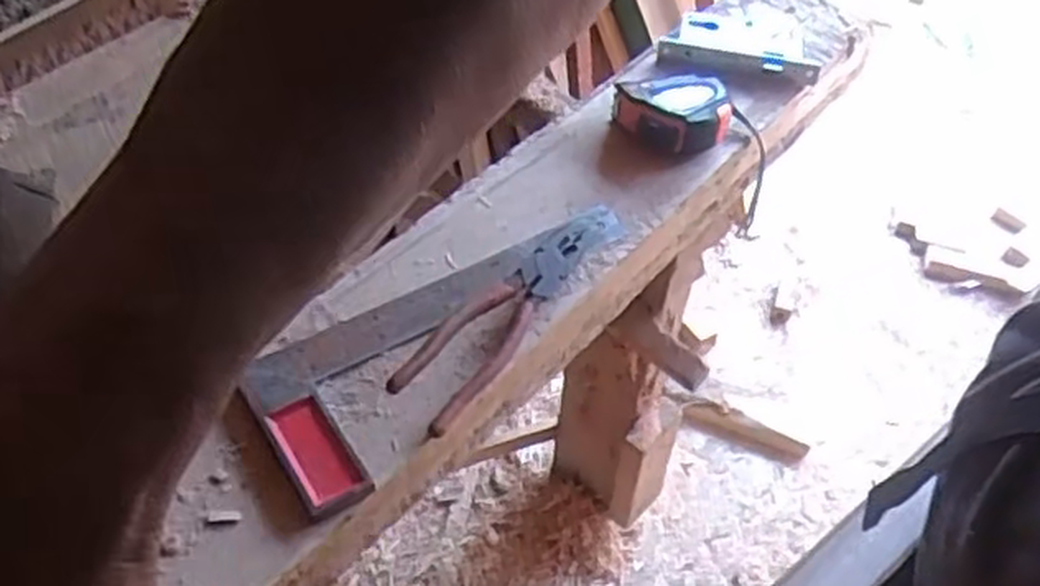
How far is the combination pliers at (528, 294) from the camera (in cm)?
64.4
